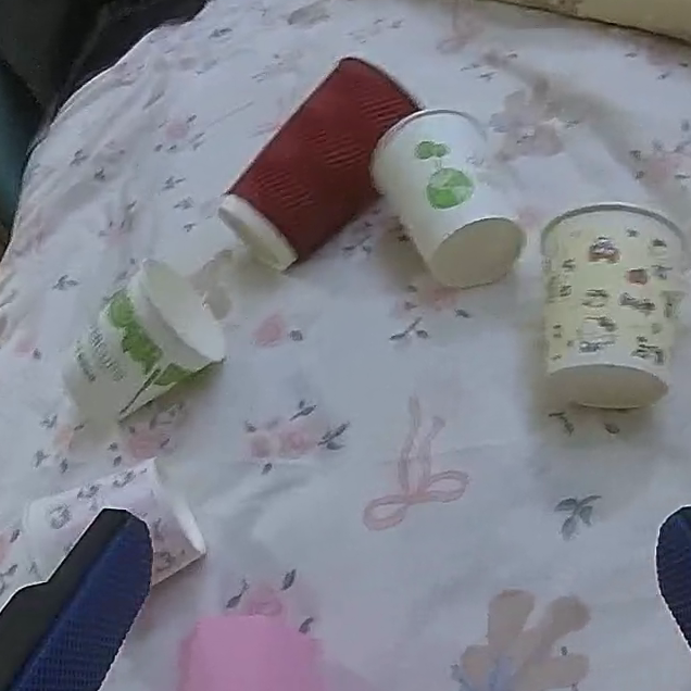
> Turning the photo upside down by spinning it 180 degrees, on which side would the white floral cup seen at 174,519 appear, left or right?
Right.
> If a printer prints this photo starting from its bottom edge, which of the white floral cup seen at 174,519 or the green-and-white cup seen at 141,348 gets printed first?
The white floral cup.
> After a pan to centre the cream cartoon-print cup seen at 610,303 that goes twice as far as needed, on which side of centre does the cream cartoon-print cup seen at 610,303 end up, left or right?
Left.
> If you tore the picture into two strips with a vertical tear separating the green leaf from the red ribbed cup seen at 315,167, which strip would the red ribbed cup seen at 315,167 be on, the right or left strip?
Left.
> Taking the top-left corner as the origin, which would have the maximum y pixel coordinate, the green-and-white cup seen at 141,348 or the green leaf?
The green-and-white cup.
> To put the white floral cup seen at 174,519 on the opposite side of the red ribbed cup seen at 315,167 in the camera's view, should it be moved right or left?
Right.
